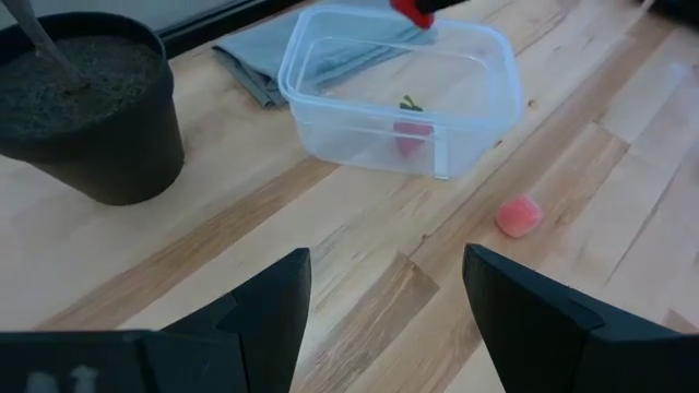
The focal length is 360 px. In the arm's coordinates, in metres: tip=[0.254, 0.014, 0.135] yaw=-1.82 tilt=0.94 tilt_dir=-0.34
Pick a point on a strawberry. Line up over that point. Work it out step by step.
Strawberry: pixel (409, 145)
Where the gripper would land: (340, 353)
Offset right in the picture: about 0.045 m
Offset up in the picture: about 0.139 m
Picture right, in the arm's axes = (cos(yaw), sin(yaw)) = (cos(-1.82), sin(-1.82)) = (-0.247, -0.969)
Picture up, in the arm's axes = (-sin(yaw), cos(yaw)) = (0.969, -0.247)
Move = offset right * picture right + offset up * picture up = 0.045 * (-0.247, -0.969) + 0.139 * (0.969, -0.247) = (0.124, -0.078) m
Target = tip + move = (0.254, 0.014) + (0.124, -0.078) = (0.378, -0.064) m
Length of the move = sqrt(0.124^2 + (-0.078)^2) = 0.146 m
Lined up to begin with (within 0.02 m)? 0.146 >= 0.02, so no
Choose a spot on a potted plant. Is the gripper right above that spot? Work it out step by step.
Potted plant: pixel (89, 119)
Where the gripper would land: (340, 353)
Offset right in the picture: about -0.167 m
Offset up in the picture: about 0.118 m
Picture right, in the arm's axes = (cos(yaw), sin(yaw)) = (cos(-1.82), sin(-1.82)) = (-0.247, -0.969)
Picture up, in the arm's axes = (-sin(yaw), cos(yaw)) = (0.969, -0.247)
Move = offset right * picture right + offset up * picture up = -0.167 * (-0.247, -0.969) + 0.118 * (0.969, -0.247) = (0.156, 0.133) m
Target = tip + move = (0.254, 0.014) + (0.156, 0.133) = (0.410, 0.147) m
Length of the move = sqrt(0.156^2 + 0.133^2) = 0.205 m
Lined up (within 0.02 m)? 0.205 >= 0.02, so no
